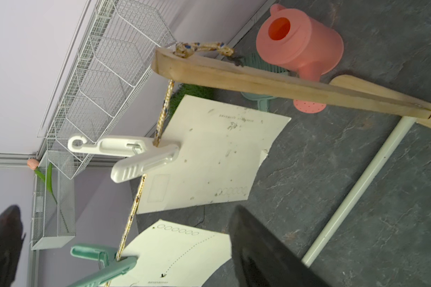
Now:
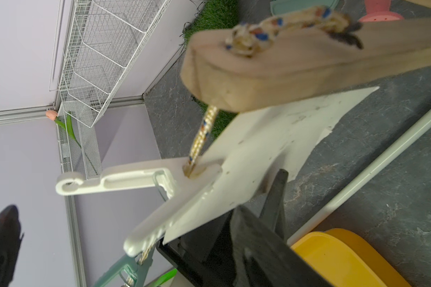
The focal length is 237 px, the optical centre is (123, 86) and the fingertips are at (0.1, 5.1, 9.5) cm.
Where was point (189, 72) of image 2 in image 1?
[154, 61]
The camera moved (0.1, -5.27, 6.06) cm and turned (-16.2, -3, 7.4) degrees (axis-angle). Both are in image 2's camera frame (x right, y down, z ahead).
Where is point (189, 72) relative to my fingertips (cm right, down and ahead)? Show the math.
Match in image 1: (154, 61)
Lens distortion: small
Corrected for the turn = (154, 61) rotated by (16.2, 3, -7.4) degrees = (161, -16)
Shift in y = -16 - 72 = -88 px
Pixels from centre = -16 - 86 = -102 px
Depth = (focal length * move down - pixels from centre * move ahead) / shift = (237 * (-5.27) - (-102) * 6.06) / (-88) = (-1248.99 - (-618.12)) / (-88) = -630.87 / (-88) = 7.2 cm
Right of the camera = (x - centre x) * depth / focal length = (189 - 123) * 7.2 / 237 = 2.0 cm
Down from the camera = (y - centre y) * depth / focal length = (72 - 86) * 7.2 / 237 = -0.4 cm
From the fingertips = (right, down, depth) - fingertips = (2.0, -0.4, 7.2) - (0.1, 5.1, 9.5) = (1.9, -5.5, -2.3) cm
If I closed now, would that point be between the fingertips? no
